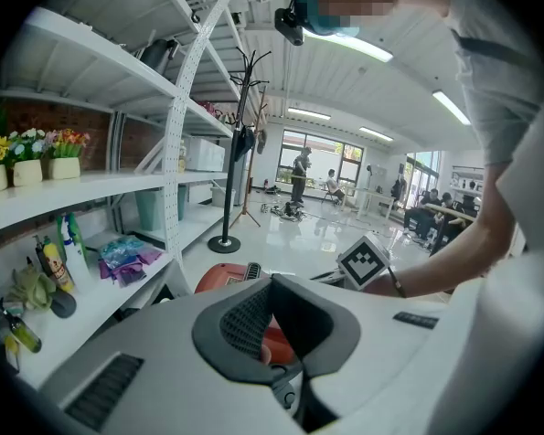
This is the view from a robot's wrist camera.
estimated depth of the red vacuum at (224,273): 1.0 ft
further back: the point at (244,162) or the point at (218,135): the point at (244,162)
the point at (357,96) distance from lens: 7.3 ft
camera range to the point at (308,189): 16.4 ft
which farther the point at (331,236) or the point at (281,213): the point at (281,213)
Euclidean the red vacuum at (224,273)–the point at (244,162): 7.2 ft
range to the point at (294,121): 13.7 ft
